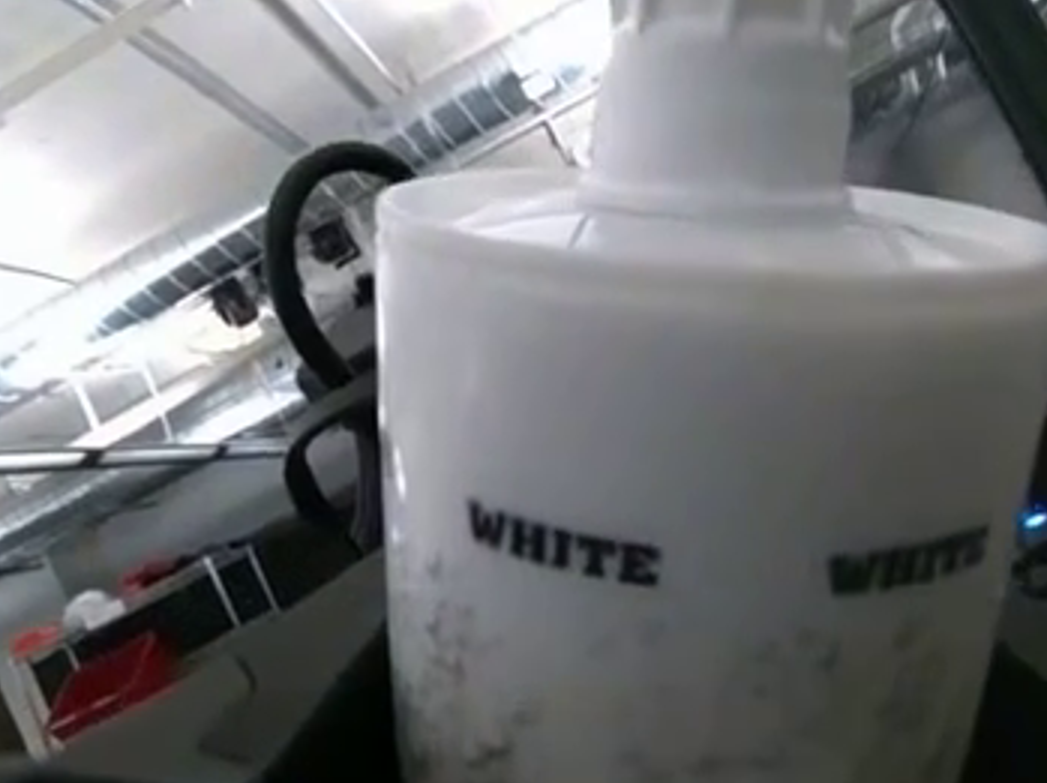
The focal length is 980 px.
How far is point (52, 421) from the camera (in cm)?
485.5
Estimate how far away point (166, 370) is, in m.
5.083
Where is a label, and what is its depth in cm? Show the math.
Position in the image: (544, 544)
Opposite edges: (470, 523), (662, 572)
Apparent size = sqrt((662 - 470)^2 + (572 - 523)^2) = 198 px
Actual size ≈ 1.3 cm
Distance from the camera = focal length * actual size / apparent size = 980 * 1.3 / 198 = 6.4 cm
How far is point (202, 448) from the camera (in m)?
5.090
